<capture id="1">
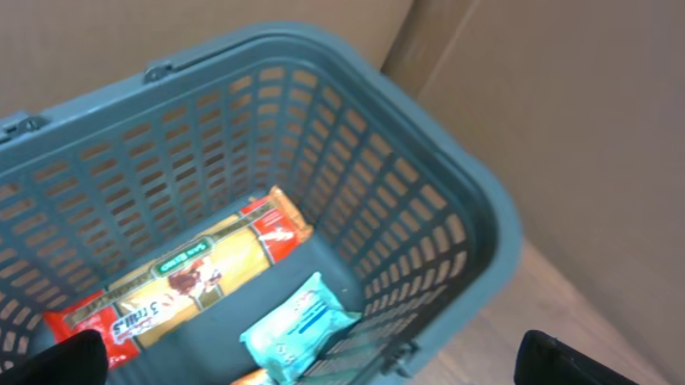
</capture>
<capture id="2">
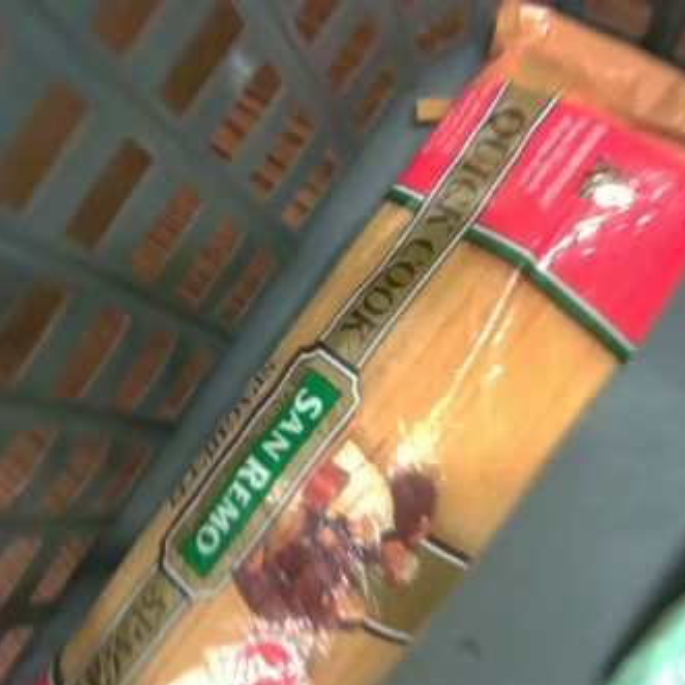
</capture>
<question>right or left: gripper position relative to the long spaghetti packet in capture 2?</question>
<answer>Left.</answer>
